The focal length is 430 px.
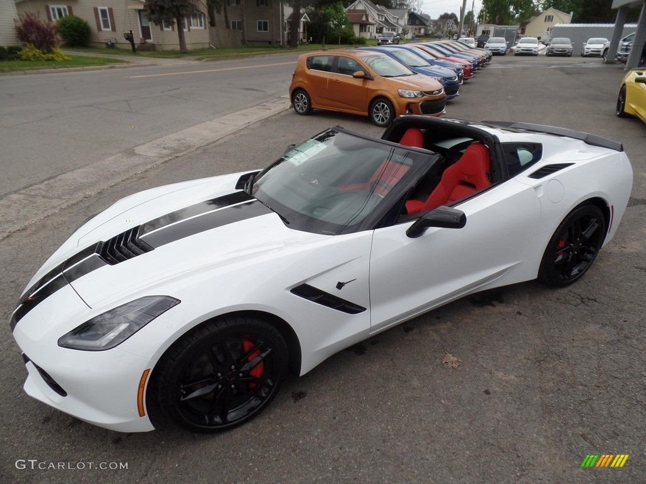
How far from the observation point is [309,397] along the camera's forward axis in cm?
249

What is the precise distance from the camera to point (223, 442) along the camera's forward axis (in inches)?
86.9

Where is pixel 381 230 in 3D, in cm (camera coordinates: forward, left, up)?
(250, -34, 7)

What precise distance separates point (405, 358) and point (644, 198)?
14.4ft

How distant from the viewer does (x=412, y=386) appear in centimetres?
256

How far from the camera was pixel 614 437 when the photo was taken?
86.7 inches

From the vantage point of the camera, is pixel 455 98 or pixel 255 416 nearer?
pixel 255 416

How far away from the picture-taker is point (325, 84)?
33.6 feet

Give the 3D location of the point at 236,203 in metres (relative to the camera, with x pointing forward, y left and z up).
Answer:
(2.86, 0.57, 0.25)

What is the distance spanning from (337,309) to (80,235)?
1839 millimetres

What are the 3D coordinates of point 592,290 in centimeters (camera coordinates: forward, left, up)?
(347, -216, -39)

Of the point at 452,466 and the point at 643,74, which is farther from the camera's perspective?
the point at 643,74

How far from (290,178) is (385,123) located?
706 centimetres

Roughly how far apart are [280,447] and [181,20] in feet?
104

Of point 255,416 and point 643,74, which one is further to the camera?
point 643,74

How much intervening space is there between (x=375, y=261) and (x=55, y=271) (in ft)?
5.99

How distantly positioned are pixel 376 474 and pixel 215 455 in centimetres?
79

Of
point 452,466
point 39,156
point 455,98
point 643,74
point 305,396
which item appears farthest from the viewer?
point 455,98

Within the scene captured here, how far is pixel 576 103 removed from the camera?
12.0m

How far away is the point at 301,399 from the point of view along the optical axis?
2471 mm

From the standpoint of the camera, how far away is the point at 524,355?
280cm

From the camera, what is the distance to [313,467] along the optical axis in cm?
208

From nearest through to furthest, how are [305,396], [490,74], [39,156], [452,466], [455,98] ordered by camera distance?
[452,466] < [305,396] < [39,156] < [455,98] < [490,74]
